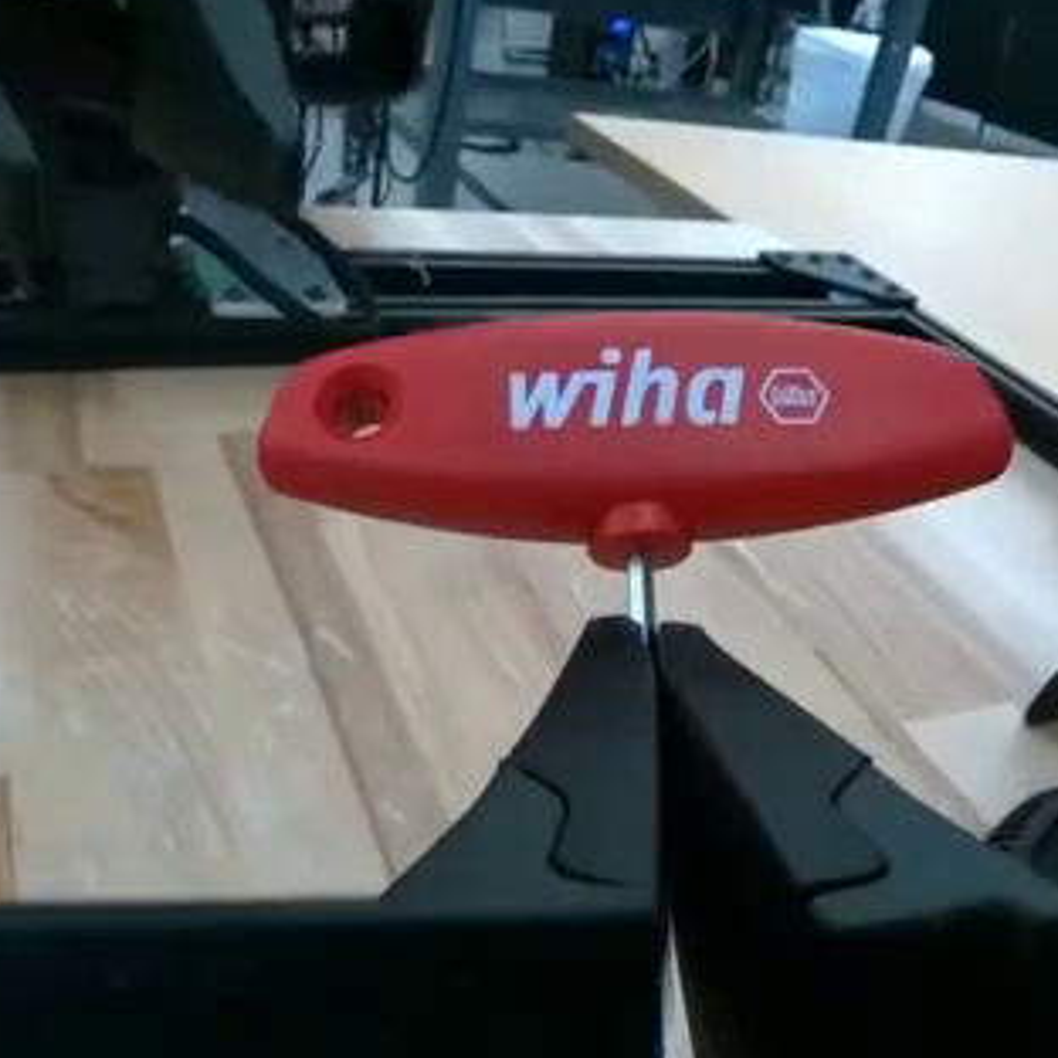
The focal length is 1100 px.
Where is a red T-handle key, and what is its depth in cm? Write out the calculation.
Pixel: (639, 432)
Opposite edges: (259, 440), (1012, 440)
Size in the image = 1012 - 259 = 753 px
Actual size ≈ 7.7 cm
Distance from the camera = focal length × actual size / size in the image = 1100 × 7.7 / 753 = 11.2 cm
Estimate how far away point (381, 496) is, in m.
0.110
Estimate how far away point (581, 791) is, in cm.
7.0
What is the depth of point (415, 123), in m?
2.415
